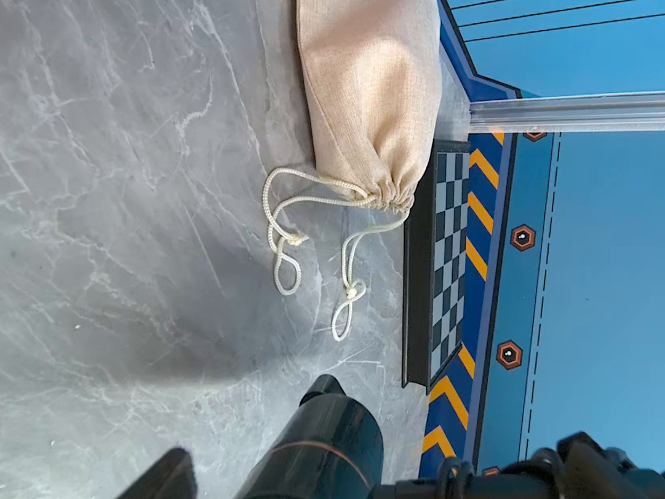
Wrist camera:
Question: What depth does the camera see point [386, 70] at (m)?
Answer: 0.31

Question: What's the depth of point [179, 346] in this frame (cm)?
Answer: 27

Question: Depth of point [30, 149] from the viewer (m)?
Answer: 0.20

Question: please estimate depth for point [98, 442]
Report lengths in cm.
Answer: 24

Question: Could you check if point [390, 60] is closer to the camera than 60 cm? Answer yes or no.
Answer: yes

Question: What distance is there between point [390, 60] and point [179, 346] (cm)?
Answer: 24

